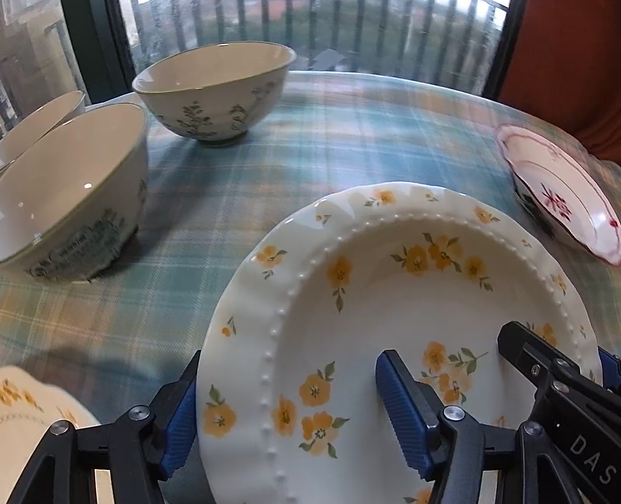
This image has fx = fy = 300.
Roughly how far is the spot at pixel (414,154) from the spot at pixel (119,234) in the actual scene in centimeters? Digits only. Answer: 21.6
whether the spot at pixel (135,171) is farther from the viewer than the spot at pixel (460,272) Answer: no
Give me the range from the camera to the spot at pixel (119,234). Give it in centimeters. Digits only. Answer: 12.2
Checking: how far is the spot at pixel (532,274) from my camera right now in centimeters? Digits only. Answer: 12.5
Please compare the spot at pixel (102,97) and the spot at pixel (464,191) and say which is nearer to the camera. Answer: spot at pixel (464,191)
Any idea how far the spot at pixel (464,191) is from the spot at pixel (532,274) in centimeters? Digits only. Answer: 9.6
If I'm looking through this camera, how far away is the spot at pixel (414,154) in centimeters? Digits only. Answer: 22.3
